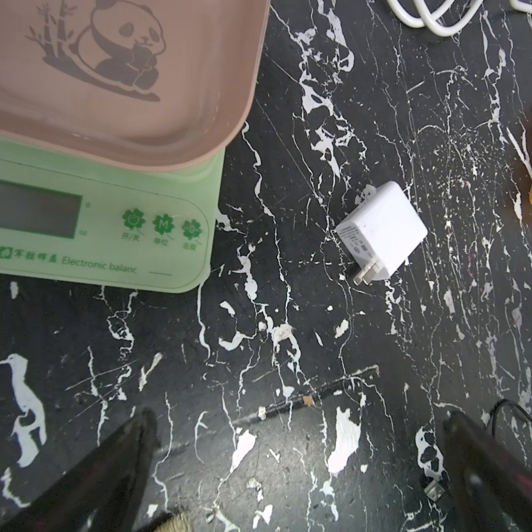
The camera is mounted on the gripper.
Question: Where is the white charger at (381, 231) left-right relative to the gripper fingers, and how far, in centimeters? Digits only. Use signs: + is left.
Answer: -5.9

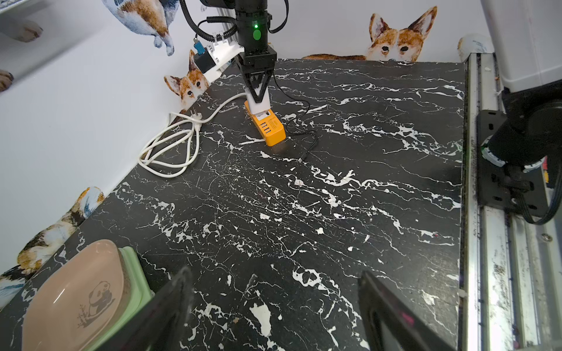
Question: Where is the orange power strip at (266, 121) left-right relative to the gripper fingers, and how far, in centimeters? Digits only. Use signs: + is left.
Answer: +2.0

